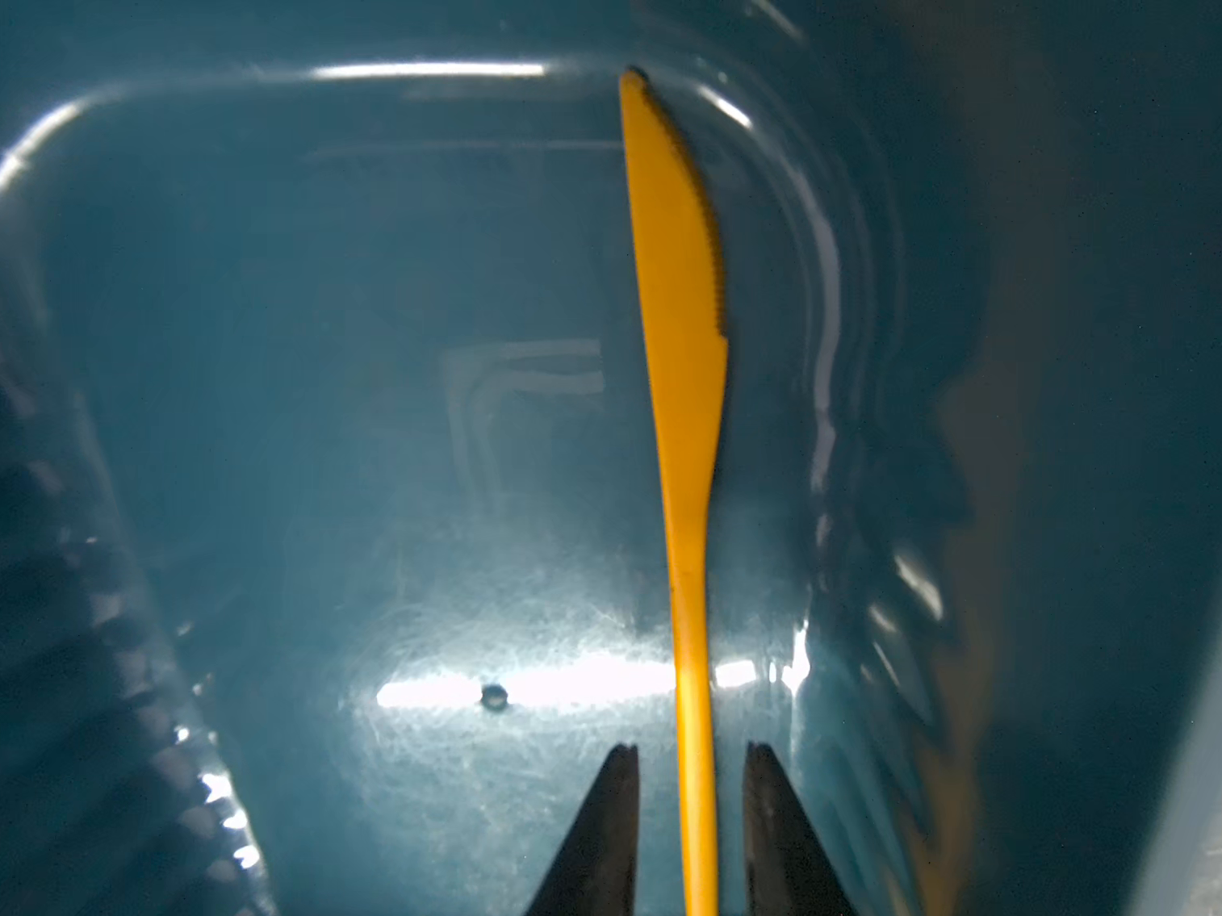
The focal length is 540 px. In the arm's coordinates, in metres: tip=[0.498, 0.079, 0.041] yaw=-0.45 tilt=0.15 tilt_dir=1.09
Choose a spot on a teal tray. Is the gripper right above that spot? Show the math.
Teal tray: pixel (241, 336)
Spot straight below the gripper: (682, 702)
Offset right in the picture ~ -0.072 m
Offset up in the picture ~ 0.069 m
Picture right, in the arm's axes = (cos(yaw), sin(yaw)) = (cos(-0.45), sin(-0.45)) = (0.900, -0.435)
Picture up, in the arm's axes = (-sin(yaw), cos(yaw)) = (0.435, 0.900)
Move = offset right * picture right + offset up * picture up = -0.072 * (0.900, -0.435) + 0.069 * (0.435, 0.900) = (-0.035, 0.093) m
Target = tip + move = (0.498, 0.079) + (-0.035, 0.093) = (0.463, 0.172) m
Length of the move = sqrt((-0.035)**2 + 0.093**2) = 0.099 m
Lined up (within 0.02 m)? 0.099 >= 0.02, so no
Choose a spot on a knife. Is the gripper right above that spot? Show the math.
Knife: pixel (681, 378)
Spot straight below the gripper: (682, 702)
Offset right in the picture ~ 0.000 m
Offset up in the picture ~ 0.062 m
Picture right, in the arm's axes = (cos(yaw), sin(yaw)) = (cos(-0.45), sin(-0.45)) = (0.900, -0.435)
Picture up, in the arm's axes = (-sin(yaw), cos(yaw)) = (0.435, 0.900)
Move = offset right * picture right + offset up * picture up = 0.000 * (0.900, -0.435) + 0.062 * (0.435, 0.900) = (0.027, 0.056) m
Target = tip + move = (0.498, 0.079) + (0.027, 0.056) = (0.525, 0.135) m
Length of the move = sqrt(0.027**2 + 0.056**2) = 0.062 m
Lined up (within 0.02 m)? 0.062 >= 0.02, so no
